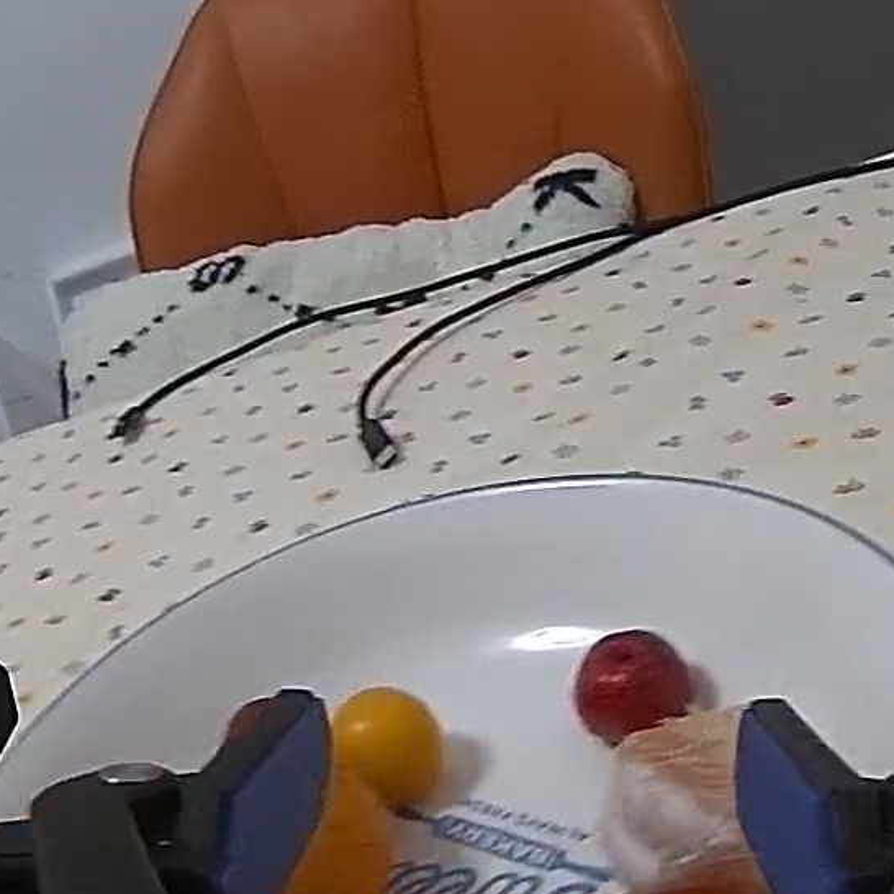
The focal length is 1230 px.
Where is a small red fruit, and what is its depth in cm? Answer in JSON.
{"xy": [632, 681], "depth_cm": 25.2}
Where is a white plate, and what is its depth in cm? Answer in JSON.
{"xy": [657, 559], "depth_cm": 27.8}
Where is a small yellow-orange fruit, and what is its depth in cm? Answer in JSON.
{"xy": [387, 739], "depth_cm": 25.3}
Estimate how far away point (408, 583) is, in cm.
30.0
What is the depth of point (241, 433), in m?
0.491
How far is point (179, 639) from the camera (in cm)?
29.1
